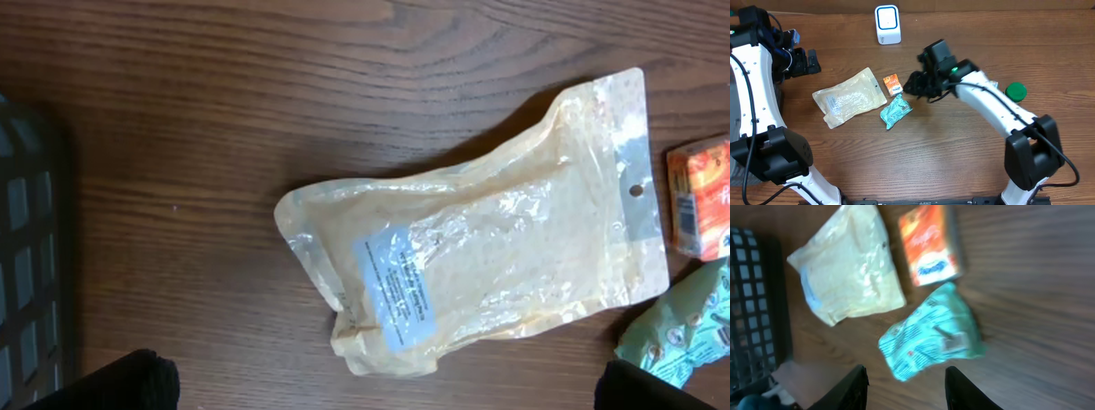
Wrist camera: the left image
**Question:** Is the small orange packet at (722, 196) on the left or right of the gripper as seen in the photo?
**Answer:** right

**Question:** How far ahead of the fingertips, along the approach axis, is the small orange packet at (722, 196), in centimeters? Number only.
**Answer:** 19.0

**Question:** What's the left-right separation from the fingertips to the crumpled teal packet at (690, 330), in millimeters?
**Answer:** right 206

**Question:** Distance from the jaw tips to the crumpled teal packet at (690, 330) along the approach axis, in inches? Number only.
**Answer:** 6.4

